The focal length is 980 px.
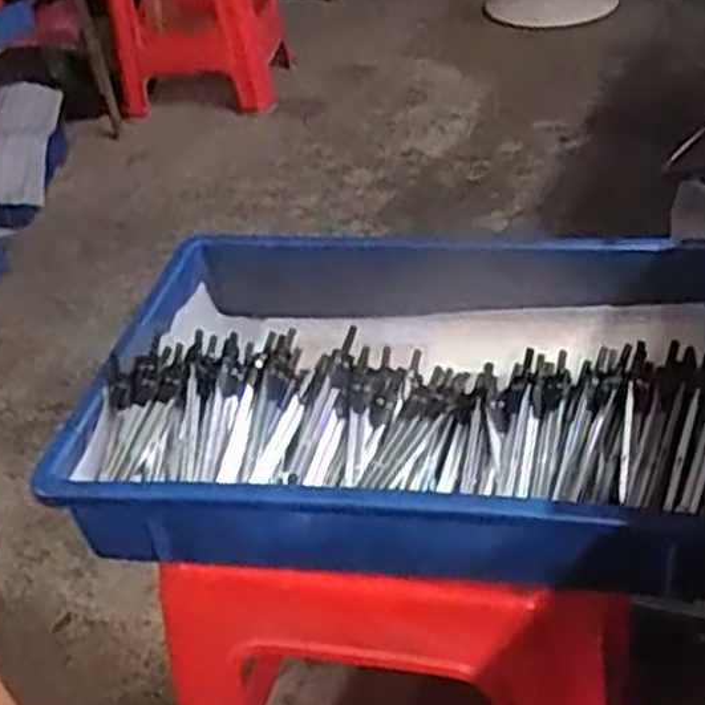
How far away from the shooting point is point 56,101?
6.830 feet

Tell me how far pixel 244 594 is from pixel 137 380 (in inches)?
5.81

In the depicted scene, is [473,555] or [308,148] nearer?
[473,555]

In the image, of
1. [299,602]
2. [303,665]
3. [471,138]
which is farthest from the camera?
[471,138]

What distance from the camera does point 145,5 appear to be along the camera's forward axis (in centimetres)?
204.1

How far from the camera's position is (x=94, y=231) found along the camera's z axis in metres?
1.791

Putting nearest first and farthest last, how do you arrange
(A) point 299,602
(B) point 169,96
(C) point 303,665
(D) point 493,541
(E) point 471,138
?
(D) point 493,541 < (A) point 299,602 < (C) point 303,665 < (E) point 471,138 < (B) point 169,96

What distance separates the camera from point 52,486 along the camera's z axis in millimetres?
563

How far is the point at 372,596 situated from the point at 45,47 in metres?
1.779

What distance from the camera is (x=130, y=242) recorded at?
1.773 meters

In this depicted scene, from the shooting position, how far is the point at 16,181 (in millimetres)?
1875

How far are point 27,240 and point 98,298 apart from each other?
215mm

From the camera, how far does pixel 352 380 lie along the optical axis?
0.596 m

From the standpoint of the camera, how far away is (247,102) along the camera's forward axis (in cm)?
212.0

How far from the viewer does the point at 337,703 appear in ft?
3.254

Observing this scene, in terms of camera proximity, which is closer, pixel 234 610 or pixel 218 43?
pixel 234 610

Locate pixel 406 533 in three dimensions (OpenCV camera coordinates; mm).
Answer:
(30, 99, 532)

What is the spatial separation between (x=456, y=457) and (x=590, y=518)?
4.15 inches

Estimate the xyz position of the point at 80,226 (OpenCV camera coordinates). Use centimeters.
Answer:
(-48.8, -22.5, 182.7)

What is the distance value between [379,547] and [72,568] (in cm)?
76.6

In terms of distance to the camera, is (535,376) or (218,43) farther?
(218,43)

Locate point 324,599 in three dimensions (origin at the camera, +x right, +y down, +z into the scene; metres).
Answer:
(-0.017, 0.149, 0.584)

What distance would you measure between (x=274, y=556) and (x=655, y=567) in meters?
0.219
